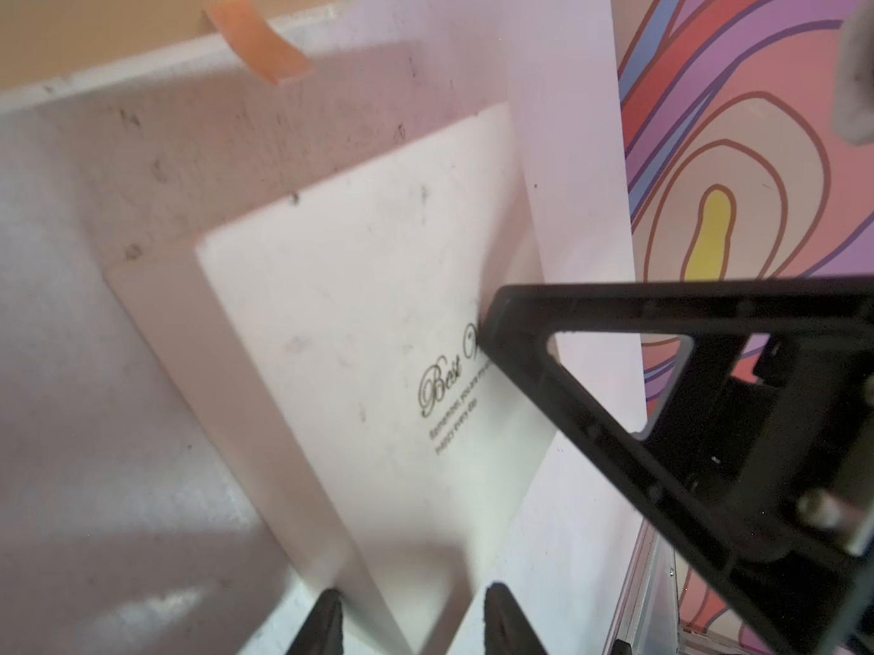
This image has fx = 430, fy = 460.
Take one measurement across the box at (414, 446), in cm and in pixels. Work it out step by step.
True span ≈ 8.9 cm
Edge pixels: (306, 189), (475, 591)
Apparent span = √((475 - 306)² + (591 - 189)²) = 436 px
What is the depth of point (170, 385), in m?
0.080
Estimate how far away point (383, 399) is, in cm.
7.7
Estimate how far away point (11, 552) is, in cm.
6.4
